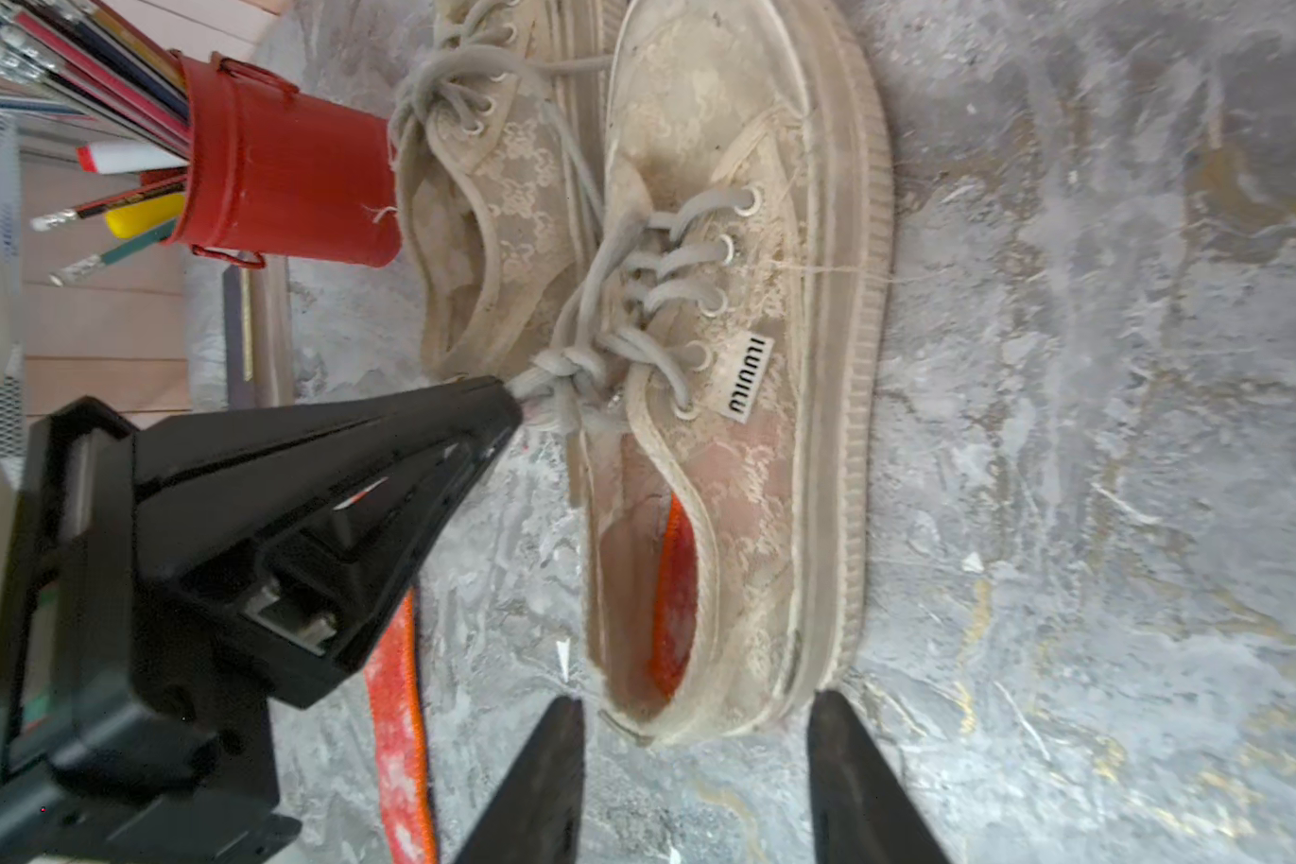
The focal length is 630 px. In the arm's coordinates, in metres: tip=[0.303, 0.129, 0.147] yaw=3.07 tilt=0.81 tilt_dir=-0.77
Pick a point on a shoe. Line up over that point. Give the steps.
Shoe: at (734, 285)
Spot straight below the gripper: (973, 552)
Offset right in the image ~ -0.054 m
Offset up in the image ~ 0.077 m
Image right, in the arm's axes = (cos(yaw), sin(yaw)) = (cos(3.07), sin(3.07)) = (-0.997, 0.072)
Image up, in the arm's axes = (-sin(yaw), cos(yaw)) = (-0.072, -0.997)
Move = offset right * image right + offset up * image up = -0.054 * (-0.997, 0.072) + 0.077 * (-0.072, -0.997) = (0.048, -0.081) m
Target = tip + move = (0.303, 0.129) + (0.048, -0.081) = (0.351, 0.048) m
Distance to move = sqrt(0.048**2 + (-0.081)**2) = 0.094 m
Lined up to begin with (within 0.02 m)? 0.094 >= 0.02, so no
